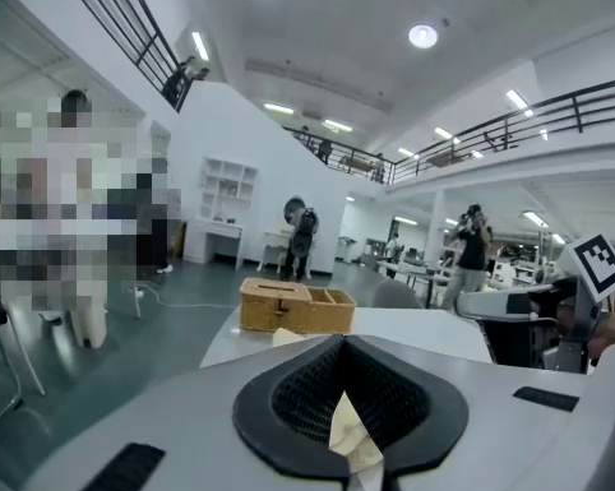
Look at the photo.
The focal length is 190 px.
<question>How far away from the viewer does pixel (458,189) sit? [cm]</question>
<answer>297.9cm</answer>
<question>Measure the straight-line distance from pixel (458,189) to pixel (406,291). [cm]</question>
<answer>334.0cm</answer>
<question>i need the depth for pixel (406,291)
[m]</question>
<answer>1.037m</answer>
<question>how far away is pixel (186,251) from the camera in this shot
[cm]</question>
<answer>318.7cm</answer>
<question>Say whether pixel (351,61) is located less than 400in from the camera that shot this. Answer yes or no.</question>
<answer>Yes</answer>
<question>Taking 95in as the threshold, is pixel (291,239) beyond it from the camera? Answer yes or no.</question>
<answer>Yes</answer>
